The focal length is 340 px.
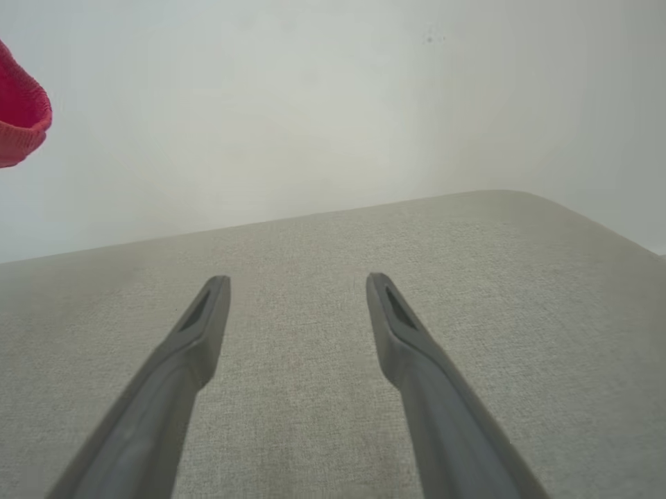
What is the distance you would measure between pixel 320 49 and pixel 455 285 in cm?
45.4

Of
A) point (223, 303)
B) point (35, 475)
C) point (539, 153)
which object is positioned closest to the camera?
point (223, 303)

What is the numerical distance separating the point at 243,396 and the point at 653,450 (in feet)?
0.758

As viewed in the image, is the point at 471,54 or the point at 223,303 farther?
the point at 471,54

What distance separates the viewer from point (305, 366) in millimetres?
230

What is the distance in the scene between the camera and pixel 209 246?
0.416 meters

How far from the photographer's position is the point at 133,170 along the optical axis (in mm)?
602

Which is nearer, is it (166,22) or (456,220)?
(456,220)

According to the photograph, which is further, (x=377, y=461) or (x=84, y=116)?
(x=84, y=116)

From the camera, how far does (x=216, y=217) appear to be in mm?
654

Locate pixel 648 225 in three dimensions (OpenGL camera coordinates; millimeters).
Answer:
(679, 51, -757)

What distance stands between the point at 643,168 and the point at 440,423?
890 millimetres

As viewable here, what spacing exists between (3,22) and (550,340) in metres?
0.811

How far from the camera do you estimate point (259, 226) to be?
47.2 cm

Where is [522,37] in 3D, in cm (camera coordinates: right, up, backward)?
(30.6, 34.2, -58.4)

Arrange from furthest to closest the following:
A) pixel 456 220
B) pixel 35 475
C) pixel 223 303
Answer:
pixel 456 220
pixel 35 475
pixel 223 303

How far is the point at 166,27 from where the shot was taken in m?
0.522

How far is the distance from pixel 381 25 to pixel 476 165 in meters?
0.292

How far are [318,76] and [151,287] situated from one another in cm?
43.3

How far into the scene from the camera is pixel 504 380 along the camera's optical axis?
21.3cm

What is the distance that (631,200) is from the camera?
2.386ft

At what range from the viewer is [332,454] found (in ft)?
0.589

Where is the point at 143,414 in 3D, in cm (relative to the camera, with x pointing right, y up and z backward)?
(-3.6, -3.2, -6.1)
